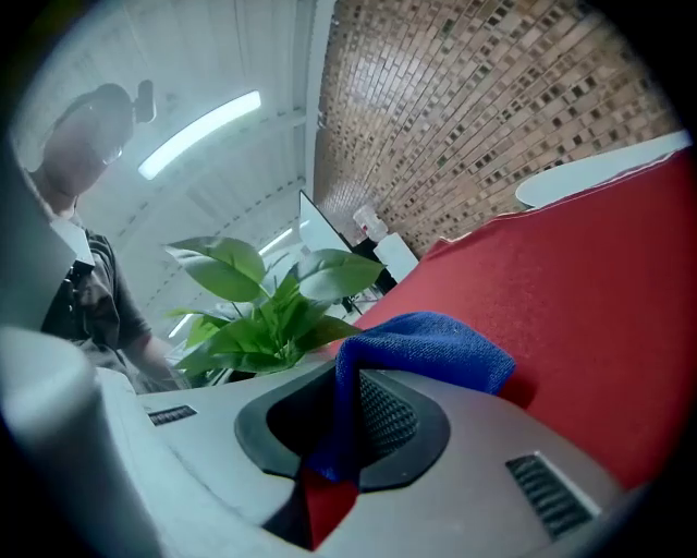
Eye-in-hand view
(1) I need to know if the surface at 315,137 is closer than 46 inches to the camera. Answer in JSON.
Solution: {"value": false}
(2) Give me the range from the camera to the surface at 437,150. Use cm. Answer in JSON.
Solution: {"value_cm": 105.9}
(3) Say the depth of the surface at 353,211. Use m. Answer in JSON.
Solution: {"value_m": 2.857}
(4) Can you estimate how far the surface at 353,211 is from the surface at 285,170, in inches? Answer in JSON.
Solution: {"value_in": 74.2}
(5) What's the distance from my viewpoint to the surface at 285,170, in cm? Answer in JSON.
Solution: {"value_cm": 311.7}
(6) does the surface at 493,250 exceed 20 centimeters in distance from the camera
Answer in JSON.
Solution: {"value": true}
